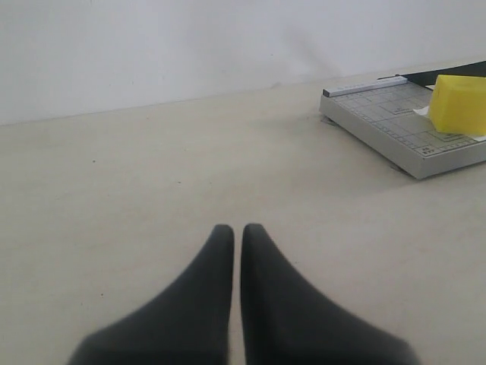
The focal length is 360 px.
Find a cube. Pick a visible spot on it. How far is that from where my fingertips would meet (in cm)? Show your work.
Where the fingertips would meet: at (236, 251), depth ≈ 12.1 cm
Cube: at (458, 104), depth ≈ 47.4 cm
Forward = object depth − fingertip depth = 47.4 − 12.1 = 35.3 cm
Right of the fingertips ≈ 28.3 cm
Down from the fingertips ≈ -10.7 cm
Straight-line distance = √(forward² + right² + down²) = √(35.3² + 28.3² + (-10.7)²) = 46.5 cm
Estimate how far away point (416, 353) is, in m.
0.283
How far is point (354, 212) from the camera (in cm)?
41.9
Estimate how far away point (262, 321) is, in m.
0.066
